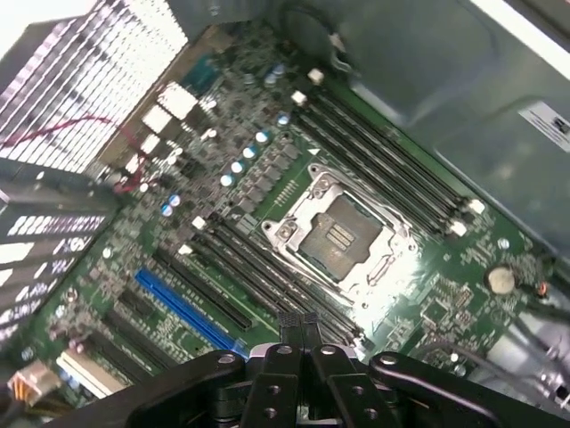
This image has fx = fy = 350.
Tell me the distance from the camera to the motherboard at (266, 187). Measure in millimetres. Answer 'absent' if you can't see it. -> around 261 millimeters
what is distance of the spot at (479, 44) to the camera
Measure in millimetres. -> around 142 millimeters
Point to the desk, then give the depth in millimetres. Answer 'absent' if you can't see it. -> absent
